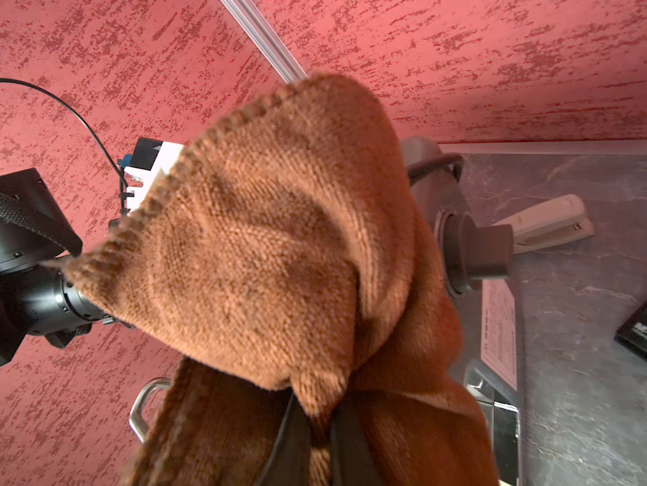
Q1. Is point x=543, y=229 nearer than 0.7 m to the camera or not? (yes/no)
A1. Yes.

Q2. Of point x=422, y=120 and point x=248, y=273, is the latter farther from the camera? (yes/no)
A2. No.

Q3. Which has the larger depth value, point x=619, y=105 or point x=65, y=77?
A3. Point x=65, y=77.

Q4. From this vantage point, how far off is point x=591, y=303 (m)?
A4. 0.286 m.

